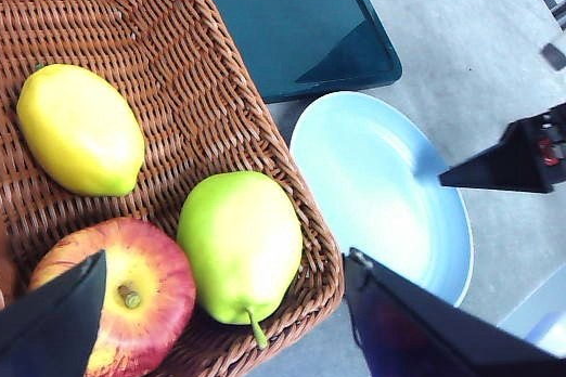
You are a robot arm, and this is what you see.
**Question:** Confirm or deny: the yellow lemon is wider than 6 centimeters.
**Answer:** yes

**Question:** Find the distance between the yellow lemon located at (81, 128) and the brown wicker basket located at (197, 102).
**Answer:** around 10.2 centimeters

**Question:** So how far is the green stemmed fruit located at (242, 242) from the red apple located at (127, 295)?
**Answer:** around 6.4 centimeters

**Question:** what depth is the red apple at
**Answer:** around 21.3 centimeters

